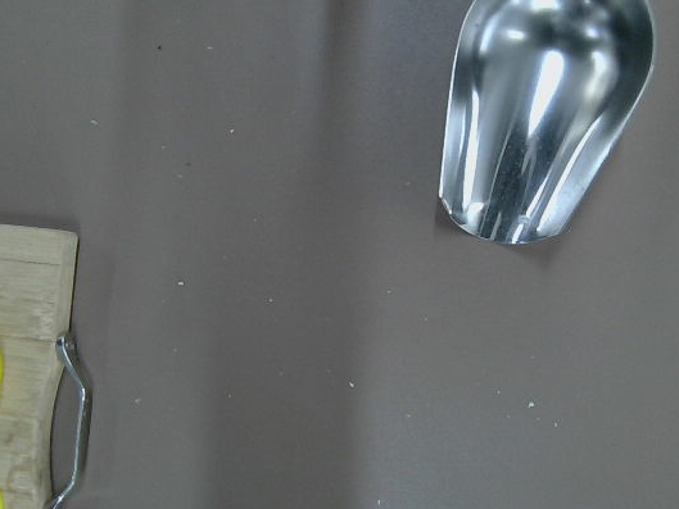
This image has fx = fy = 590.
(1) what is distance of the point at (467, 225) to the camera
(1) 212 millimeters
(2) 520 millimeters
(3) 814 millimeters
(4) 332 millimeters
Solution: 4
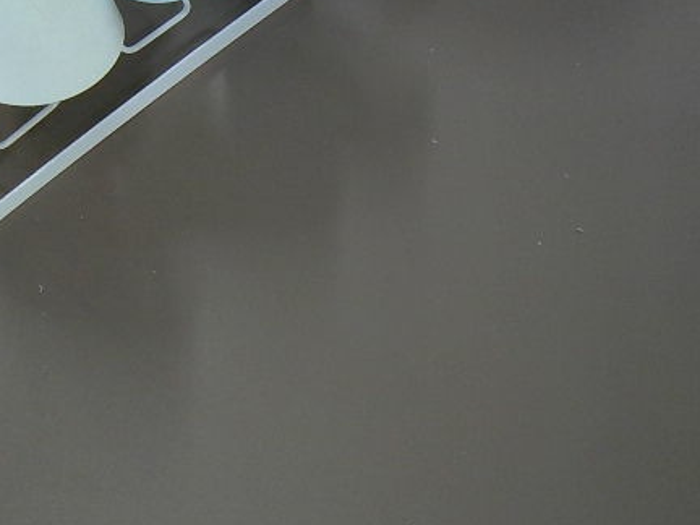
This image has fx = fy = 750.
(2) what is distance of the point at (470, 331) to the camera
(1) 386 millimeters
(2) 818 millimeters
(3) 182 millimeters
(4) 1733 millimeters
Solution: 1
